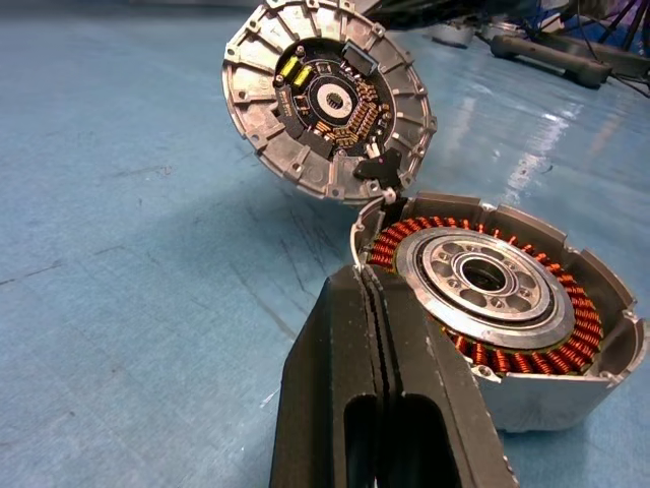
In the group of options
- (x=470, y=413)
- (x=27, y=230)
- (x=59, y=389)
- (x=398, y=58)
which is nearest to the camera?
(x=470, y=413)

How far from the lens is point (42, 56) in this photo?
11.27 inches

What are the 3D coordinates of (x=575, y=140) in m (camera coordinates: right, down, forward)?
(0.228, -0.099, 0.364)

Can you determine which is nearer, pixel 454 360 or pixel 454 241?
pixel 454 360

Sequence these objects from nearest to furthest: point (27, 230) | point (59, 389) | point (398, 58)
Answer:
point (59, 389), point (27, 230), point (398, 58)

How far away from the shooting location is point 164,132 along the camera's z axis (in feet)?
0.73

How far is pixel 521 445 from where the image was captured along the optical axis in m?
0.11

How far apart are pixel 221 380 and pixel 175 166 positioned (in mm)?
125

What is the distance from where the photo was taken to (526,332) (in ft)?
0.37

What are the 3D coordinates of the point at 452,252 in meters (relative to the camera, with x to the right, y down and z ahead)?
(0.043, 0.002, 0.138)

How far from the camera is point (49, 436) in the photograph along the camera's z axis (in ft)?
0.29

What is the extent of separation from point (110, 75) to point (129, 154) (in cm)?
12.5

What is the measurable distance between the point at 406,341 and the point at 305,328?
22 mm

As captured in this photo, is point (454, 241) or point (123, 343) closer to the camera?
point (123, 343)

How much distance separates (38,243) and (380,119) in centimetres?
13.3

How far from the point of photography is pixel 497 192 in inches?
9.56

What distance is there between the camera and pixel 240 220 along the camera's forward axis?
0.17m

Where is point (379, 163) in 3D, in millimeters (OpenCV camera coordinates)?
(20, -32, 149)

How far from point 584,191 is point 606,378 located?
8.41 inches

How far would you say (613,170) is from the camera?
1.035 ft

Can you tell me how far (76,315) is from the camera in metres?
0.12

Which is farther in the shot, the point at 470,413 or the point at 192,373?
the point at 192,373

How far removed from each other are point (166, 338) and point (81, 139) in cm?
13.9
